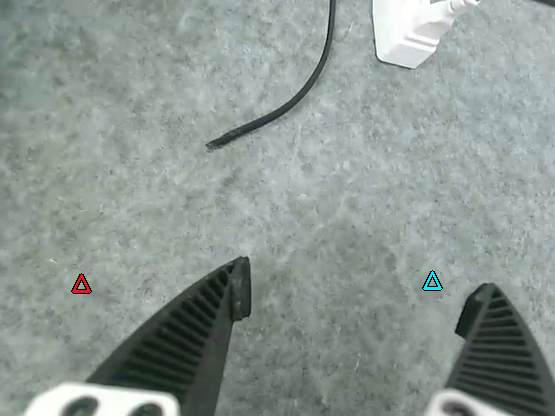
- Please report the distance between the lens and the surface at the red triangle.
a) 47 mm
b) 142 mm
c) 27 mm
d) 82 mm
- b
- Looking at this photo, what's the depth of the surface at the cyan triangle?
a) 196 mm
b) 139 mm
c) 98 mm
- a
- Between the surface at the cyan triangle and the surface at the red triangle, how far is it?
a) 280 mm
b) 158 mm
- b
